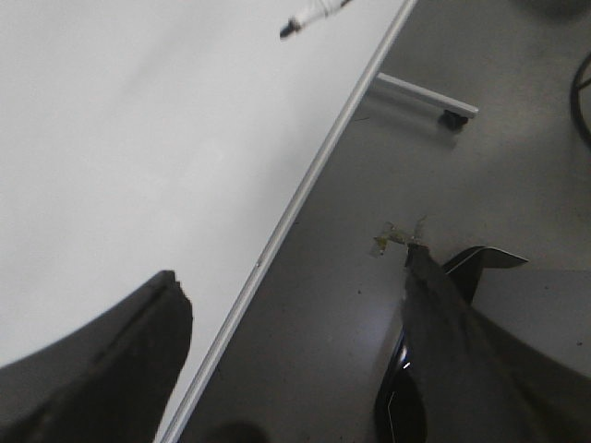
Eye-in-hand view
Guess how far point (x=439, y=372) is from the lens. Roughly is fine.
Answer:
Looks like 10 centimeters.
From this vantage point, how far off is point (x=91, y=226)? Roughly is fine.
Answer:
34 centimeters or so.
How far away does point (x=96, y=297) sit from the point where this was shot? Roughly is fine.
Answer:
35 centimeters or so.
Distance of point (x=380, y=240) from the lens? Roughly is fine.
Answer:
Point (x=380, y=240) sits about 115 centimeters away.
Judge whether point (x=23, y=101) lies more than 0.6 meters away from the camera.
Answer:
no
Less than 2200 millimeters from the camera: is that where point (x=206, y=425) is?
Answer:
yes
